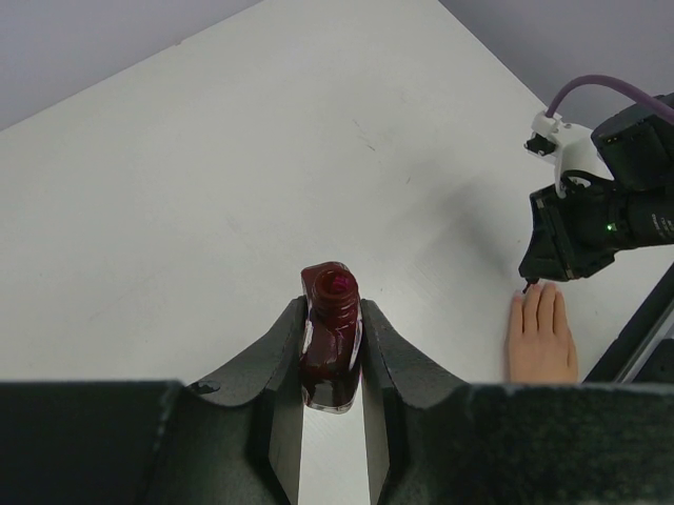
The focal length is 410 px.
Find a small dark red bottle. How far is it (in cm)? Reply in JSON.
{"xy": [330, 342], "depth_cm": 11.5}
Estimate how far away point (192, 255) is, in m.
0.481
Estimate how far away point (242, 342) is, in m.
0.463
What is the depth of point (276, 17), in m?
0.601
